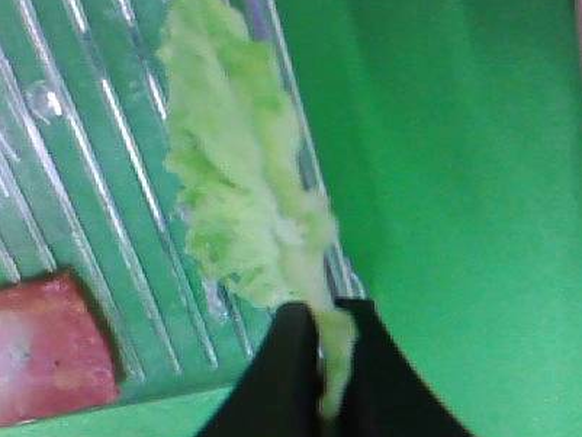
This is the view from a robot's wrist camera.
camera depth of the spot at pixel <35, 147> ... 182 millimeters
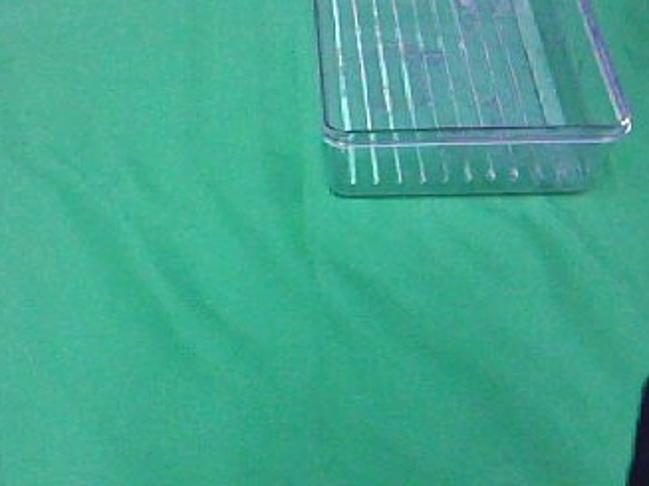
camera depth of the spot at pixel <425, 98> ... 505 millimeters
